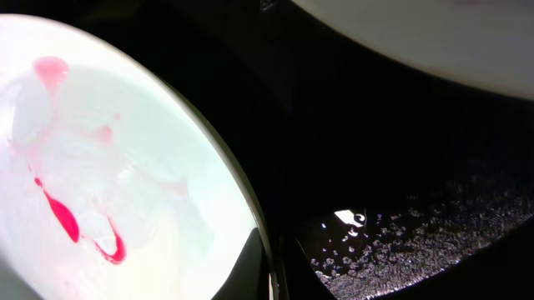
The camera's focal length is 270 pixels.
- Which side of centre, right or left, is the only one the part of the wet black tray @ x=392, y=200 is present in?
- right
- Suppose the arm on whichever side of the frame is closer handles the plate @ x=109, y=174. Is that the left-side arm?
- yes
